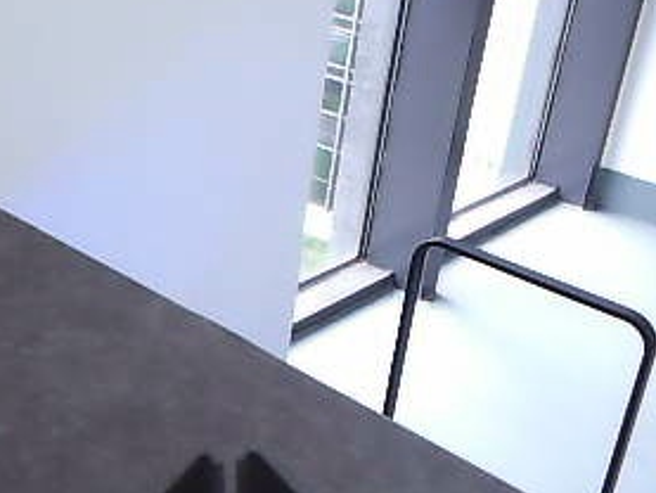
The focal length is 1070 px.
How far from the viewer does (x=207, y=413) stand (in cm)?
59.5

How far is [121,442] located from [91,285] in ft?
0.586

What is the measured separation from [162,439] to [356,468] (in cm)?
10.4

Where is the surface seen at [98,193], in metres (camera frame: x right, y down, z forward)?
(-0.245, -0.057, 1.126)

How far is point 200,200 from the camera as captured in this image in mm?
1288

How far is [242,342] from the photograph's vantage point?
0.672 meters

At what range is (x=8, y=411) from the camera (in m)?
0.565

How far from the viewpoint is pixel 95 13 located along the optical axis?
1.030 metres

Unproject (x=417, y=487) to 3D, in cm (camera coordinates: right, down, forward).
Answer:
(4.6, 12.4, 56.4)

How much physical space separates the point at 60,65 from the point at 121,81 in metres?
0.094

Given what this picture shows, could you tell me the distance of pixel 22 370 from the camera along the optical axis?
0.603 m

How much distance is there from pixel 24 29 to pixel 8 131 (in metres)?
0.097

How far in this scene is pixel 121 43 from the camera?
107.6 cm

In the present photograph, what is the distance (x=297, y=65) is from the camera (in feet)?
4.465

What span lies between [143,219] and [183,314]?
53.0cm

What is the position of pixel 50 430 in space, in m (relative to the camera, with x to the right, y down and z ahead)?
(-0.146, 0.097, 0.556)

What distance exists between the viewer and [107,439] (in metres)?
0.558

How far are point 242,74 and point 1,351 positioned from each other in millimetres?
710
